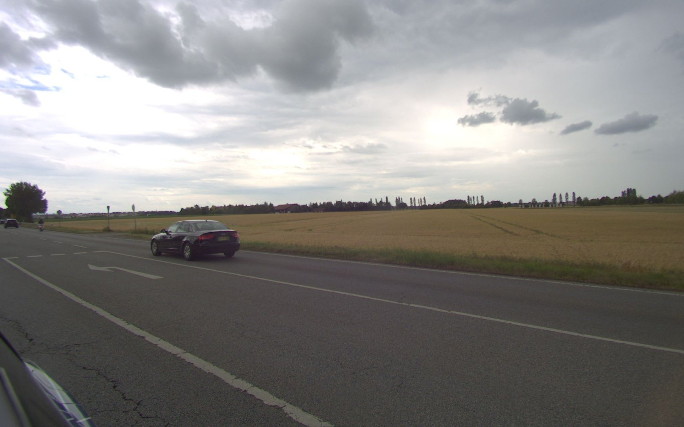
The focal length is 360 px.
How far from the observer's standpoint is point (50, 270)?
1087 centimetres

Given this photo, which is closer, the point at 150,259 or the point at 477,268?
the point at 477,268

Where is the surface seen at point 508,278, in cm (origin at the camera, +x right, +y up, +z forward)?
(405, -153, 837)

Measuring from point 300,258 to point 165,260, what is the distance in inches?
200

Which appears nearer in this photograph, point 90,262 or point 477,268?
point 477,268

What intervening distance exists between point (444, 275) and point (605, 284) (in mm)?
3323

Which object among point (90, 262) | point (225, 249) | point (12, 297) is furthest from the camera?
point (90, 262)

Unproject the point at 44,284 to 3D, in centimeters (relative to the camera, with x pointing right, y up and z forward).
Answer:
(-691, -166, 841)

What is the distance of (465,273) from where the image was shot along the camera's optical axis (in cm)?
937

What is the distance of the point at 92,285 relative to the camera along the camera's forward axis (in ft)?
26.9

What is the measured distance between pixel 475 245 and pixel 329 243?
7775mm

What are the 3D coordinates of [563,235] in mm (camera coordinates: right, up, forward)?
(16061, -1603, 25171)

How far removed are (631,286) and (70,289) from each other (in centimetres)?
1176

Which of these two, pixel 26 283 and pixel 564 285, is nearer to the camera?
pixel 564 285

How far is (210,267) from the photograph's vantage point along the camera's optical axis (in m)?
11.1

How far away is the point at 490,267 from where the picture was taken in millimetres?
9567

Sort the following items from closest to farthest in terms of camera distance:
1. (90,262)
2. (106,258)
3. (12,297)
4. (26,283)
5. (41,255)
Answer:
(12,297) < (26,283) < (90,262) < (106,258) < (41,255)

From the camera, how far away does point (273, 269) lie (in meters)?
10.4

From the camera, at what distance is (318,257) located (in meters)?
13.4

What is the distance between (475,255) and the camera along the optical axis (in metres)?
13.2

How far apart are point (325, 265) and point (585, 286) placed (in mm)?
6752

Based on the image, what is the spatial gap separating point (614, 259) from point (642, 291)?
16.5 ft

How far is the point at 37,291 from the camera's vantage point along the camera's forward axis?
753 centimetres
